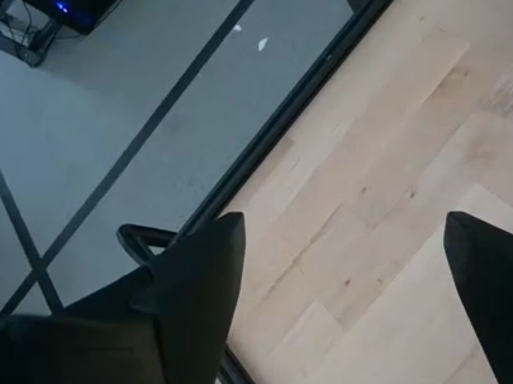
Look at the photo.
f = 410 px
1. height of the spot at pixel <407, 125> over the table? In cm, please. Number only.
0.0
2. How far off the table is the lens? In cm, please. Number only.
41.4
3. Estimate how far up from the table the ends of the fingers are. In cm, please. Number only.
30.9
